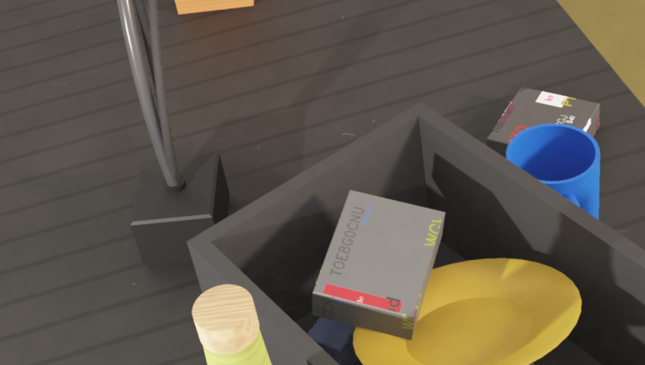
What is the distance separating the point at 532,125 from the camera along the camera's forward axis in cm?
95.3

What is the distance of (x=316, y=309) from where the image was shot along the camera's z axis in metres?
0.744

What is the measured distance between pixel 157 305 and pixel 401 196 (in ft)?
0.670

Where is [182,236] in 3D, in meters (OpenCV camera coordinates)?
(-0.108, 0.042, 0.907)

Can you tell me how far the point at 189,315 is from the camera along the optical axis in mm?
885

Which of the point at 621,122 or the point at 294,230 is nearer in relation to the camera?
the point at 294,230

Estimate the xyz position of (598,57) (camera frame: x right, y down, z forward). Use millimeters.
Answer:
(245, -111, 1049)

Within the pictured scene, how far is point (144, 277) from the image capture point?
0.921m

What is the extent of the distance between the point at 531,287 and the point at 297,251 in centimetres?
16.8

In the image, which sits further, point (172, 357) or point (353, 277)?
point (172, 357)

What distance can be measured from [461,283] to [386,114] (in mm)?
286

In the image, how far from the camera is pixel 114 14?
1213 mm

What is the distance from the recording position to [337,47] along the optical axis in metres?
1.115

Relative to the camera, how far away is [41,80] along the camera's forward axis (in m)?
1.142

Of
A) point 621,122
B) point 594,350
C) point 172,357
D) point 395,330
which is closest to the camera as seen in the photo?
point 395,330

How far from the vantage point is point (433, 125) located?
82.2 centimetres

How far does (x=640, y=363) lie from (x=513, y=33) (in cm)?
42.5
